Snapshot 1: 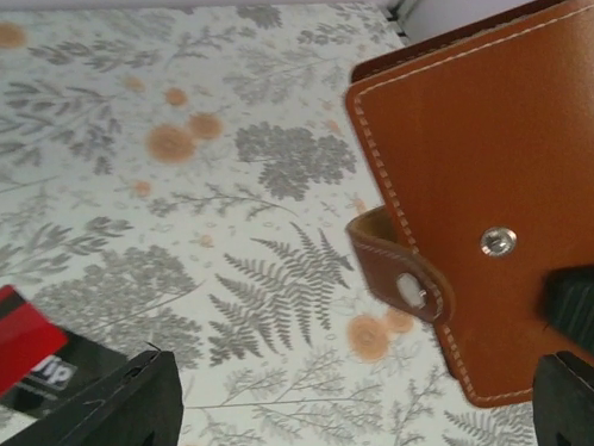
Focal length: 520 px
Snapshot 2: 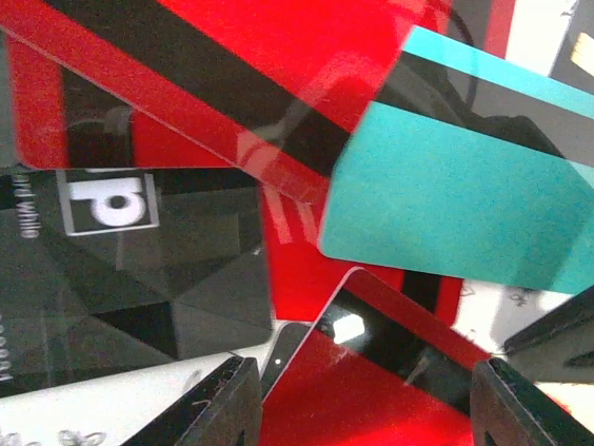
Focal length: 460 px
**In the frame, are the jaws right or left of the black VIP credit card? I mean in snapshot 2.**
Right

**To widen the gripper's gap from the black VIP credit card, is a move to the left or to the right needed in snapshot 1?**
Right

